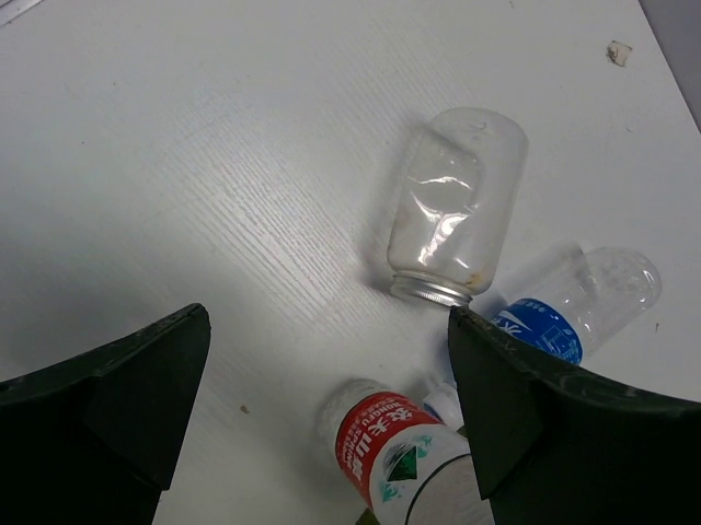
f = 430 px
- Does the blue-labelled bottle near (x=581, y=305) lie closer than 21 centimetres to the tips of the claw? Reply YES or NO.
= NO.
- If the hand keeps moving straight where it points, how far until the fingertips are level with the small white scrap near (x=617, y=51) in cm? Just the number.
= 31
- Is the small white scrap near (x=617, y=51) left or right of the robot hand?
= right
